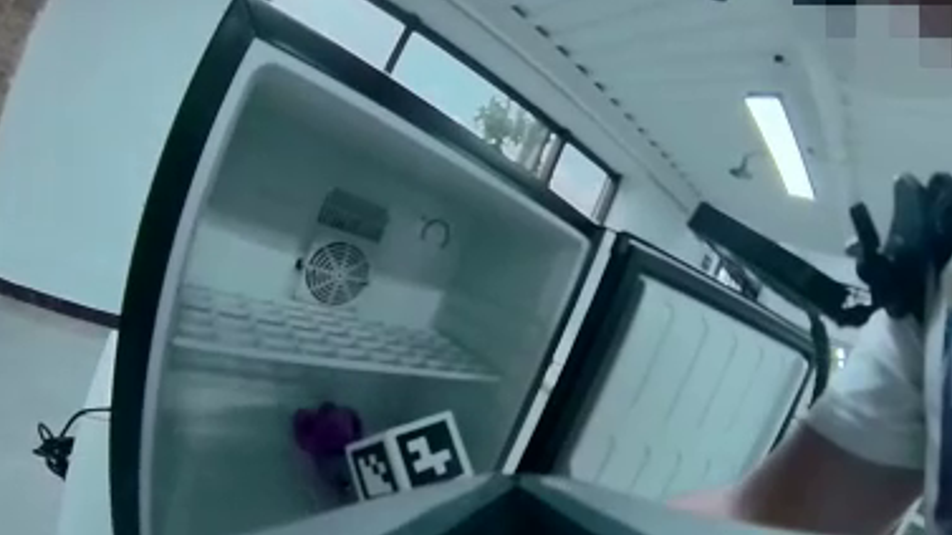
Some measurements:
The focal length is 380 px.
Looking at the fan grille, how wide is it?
The fan grille measures 7.5 centimeters across.

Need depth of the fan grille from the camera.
Seen from the camera, the fan grille lies at a depth of 43.4 centimeters.

